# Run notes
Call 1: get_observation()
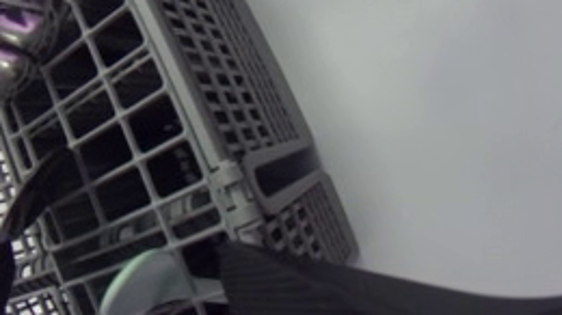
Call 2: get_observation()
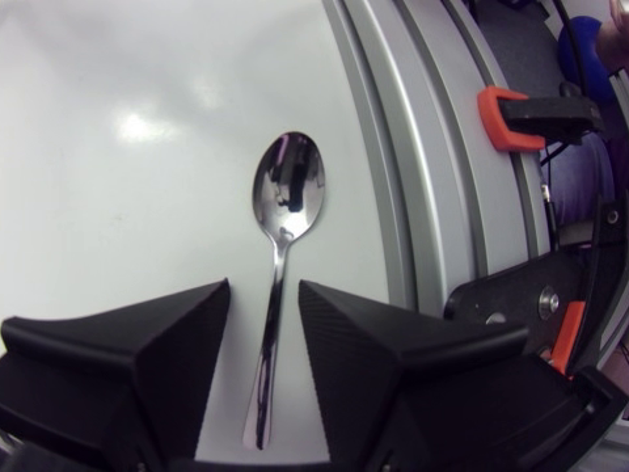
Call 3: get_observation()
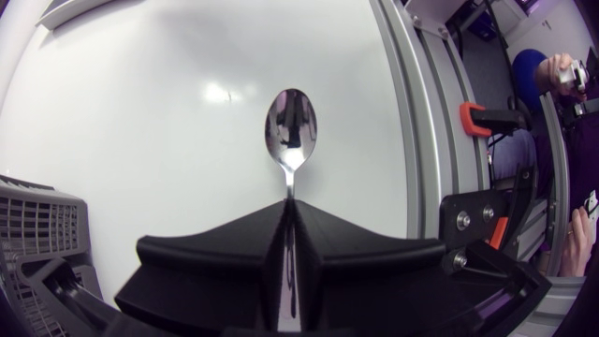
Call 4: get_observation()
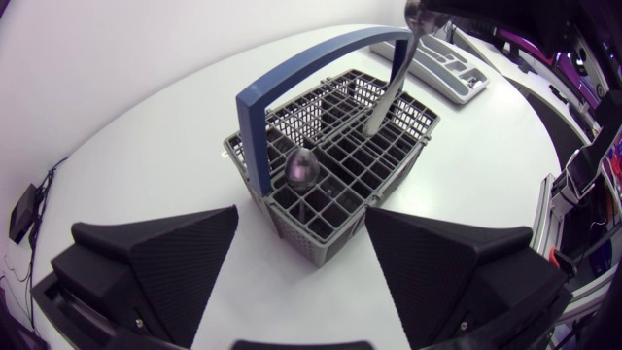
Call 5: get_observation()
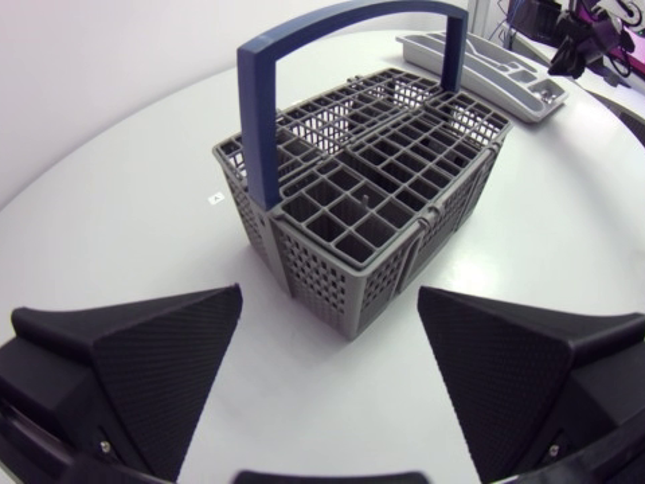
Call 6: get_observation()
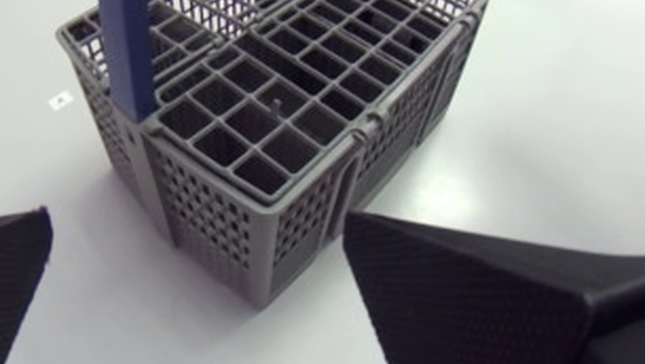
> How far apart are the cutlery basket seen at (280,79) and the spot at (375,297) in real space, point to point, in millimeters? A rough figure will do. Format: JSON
{"answer_mm": 116}
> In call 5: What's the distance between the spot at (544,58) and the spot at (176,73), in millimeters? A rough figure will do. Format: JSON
{"answer_mm": 1248}
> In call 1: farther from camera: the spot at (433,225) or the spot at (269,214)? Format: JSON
{"answer": "spot at (433,225)"}
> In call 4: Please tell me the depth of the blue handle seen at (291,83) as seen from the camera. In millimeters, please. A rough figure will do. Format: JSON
{"answer_mm": 127}
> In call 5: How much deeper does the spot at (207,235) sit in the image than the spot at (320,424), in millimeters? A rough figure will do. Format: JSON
{"answer_mm": 110}
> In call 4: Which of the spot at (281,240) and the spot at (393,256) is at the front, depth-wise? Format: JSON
{"answer": "spot at (393,256)"}
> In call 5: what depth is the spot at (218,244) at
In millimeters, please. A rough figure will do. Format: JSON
{"answer_mm": 304}
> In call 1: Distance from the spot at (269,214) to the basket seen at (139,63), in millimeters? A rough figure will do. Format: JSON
{"answer_mm": 63}
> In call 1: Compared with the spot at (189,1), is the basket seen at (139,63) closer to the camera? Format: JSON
{"answer": true}
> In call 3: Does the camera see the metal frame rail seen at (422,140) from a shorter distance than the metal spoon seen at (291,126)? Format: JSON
{"answer": false}
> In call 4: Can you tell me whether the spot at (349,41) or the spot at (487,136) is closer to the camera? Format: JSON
{"answer": "spot at (349,41)"}
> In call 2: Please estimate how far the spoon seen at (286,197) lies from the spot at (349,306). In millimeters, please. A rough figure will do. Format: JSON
{"answer_mm": 56}
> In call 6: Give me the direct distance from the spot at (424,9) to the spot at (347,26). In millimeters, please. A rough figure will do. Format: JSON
{"answer_mm": 45}
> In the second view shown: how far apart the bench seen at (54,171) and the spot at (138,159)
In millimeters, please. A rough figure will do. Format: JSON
{"answer_mm": 46}
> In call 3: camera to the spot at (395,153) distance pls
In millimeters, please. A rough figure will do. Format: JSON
{"answer_mm": 163}
